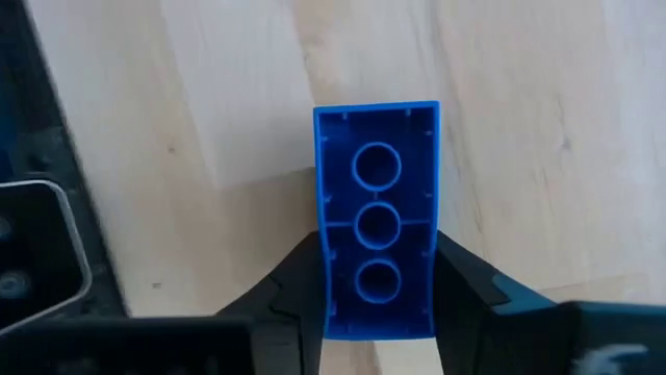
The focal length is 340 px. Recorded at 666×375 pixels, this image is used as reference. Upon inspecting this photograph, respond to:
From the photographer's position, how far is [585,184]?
0.097m

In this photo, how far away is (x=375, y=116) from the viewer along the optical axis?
0.274 feet

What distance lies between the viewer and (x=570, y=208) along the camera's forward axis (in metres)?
0.098

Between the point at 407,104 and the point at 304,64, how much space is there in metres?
0.040

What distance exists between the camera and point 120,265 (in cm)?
11.7

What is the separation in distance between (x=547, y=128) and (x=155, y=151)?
126mm

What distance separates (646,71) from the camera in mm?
90

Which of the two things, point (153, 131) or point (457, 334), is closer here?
point (457, 334)

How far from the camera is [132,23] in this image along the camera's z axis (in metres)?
0.111

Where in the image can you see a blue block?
(377, 220)

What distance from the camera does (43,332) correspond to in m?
0.036

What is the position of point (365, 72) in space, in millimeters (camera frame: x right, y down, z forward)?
(8, -35, 102)

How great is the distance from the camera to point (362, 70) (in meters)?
0.102

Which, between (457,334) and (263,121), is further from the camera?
(263,121)

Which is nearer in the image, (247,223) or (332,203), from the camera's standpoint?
(332,203)

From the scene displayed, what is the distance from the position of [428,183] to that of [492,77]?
0.131 feet

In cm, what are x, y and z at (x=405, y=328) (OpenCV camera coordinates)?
(1.7, 3.6, 8.7)

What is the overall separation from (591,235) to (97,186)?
6.50 inches
